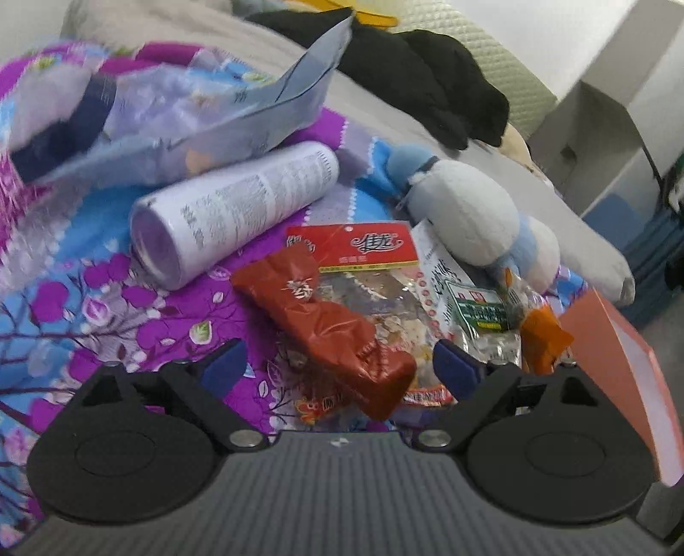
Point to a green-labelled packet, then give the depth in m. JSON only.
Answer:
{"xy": [479, 307], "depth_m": 0.302}

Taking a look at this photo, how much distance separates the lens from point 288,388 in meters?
0.175

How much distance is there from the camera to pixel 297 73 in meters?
0.214

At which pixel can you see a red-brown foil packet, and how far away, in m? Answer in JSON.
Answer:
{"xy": [328, 325], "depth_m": 0.173}

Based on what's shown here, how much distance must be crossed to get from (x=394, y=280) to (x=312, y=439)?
18.6 centimetres

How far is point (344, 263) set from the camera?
243mm

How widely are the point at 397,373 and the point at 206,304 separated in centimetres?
12.0

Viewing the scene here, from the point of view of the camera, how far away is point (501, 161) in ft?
2.465

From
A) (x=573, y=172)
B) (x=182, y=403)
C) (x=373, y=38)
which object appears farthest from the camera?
(x=573, y=172)

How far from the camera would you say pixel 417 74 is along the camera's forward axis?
53.6 centimetres

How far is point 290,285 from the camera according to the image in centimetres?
19.5

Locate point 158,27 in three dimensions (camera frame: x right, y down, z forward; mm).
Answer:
(-277, -363, 316)

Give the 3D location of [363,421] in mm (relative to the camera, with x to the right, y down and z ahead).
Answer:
(12, 91, 176)

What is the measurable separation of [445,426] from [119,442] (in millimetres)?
73

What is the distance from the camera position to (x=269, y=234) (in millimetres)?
255

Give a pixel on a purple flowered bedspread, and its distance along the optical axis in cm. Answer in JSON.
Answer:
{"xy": [107, 307], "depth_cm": 14.4}

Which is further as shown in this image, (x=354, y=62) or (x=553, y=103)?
(x=553, y=103)

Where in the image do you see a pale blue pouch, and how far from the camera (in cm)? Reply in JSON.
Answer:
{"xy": [240, 128], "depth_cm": 17.9}

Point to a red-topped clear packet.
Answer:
(355, 248)

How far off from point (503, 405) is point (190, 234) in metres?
0.162

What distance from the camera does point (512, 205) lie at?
33.5 cm

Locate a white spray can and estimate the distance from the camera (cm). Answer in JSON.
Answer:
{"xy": [235, 214], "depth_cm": 19.0}

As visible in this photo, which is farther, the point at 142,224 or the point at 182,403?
the point at 142,224
